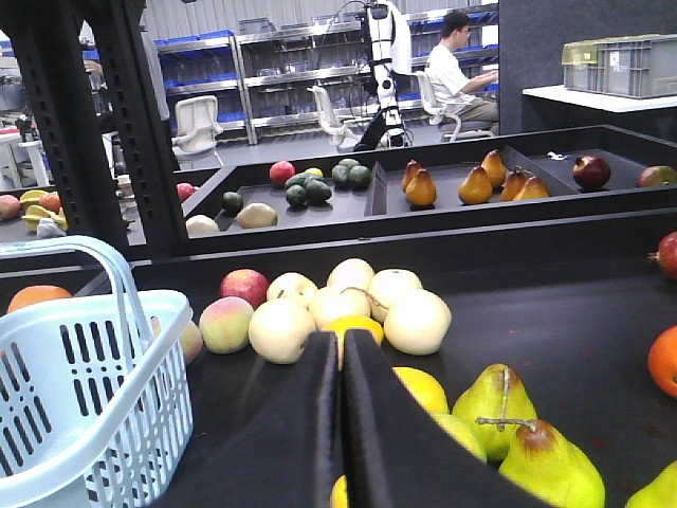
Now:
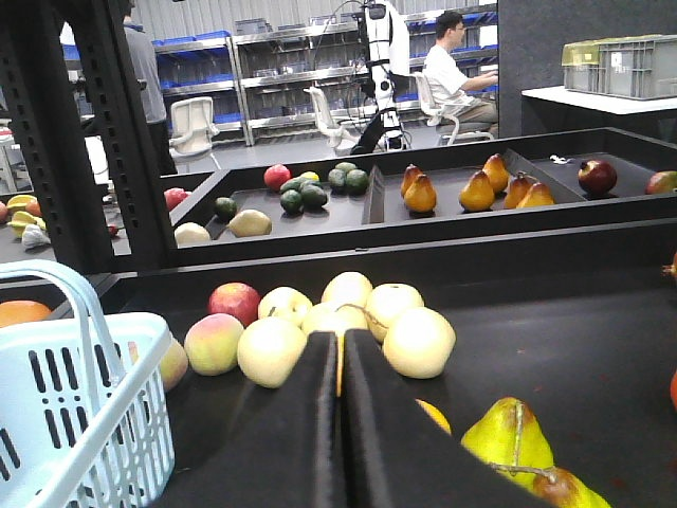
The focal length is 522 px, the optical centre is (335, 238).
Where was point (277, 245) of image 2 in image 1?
[284, 235]
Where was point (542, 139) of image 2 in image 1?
[539, 136]
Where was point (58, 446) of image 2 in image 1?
[86, 413]
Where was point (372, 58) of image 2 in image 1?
[375, 58]
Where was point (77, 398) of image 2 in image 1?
[104, 369]
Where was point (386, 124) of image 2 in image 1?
[388, 122]
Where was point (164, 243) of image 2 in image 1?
[177, 234]
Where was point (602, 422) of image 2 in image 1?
[585, 392]
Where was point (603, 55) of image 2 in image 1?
[602, 54]
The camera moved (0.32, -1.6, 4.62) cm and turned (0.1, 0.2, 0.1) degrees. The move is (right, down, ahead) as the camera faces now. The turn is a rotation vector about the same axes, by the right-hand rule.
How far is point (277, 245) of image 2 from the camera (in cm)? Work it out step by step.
Same point in image 1: (284, 235)
Lens distortion: small
Corrected for the turn = (284, 235) rotated by (-0.1, -0.2, -0.1) degrees = (282, 236)
Shift in y = 236 - 245 = -9 px, too small to triangulate
Depth ~ 93.6 cm
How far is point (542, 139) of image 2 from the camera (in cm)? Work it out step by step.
Same point in image 1: (539, 136)
Lens distortion: small
Corrected for the turn = (539, 136) rotated by (-0.1, -0.2, -0.1) degrees = (537, 137)
Shift in x = 537 - 542 = -5 px, too small to triangulate
Depth ~ 155.7 cm
